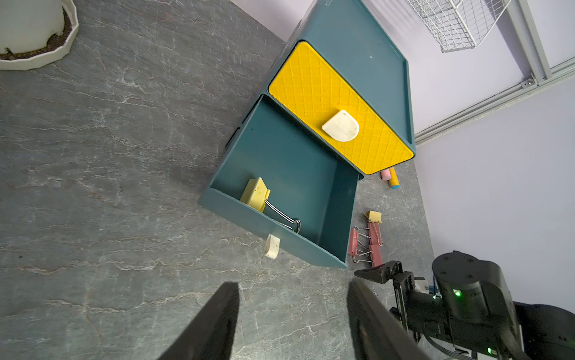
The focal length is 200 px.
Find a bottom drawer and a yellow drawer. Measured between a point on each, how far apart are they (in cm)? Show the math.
Bottom drawer: at (274, 151), depth ≈ 30.4 cm
Yellow drawer: at (308, 86), depth ≈ 21.1 cm
Offset in the image plane ≈ 6.8 cm
Depth offset = 30.4 - 21.1 = 9.3 cm
Total distance = sqrt(offset in the image plane^2 + depth offset^2) = sqrt(6.8^2 + 9.3^2) = 11.5 cm
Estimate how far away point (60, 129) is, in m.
0.236
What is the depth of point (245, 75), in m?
0.428
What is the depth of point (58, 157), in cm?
22.8
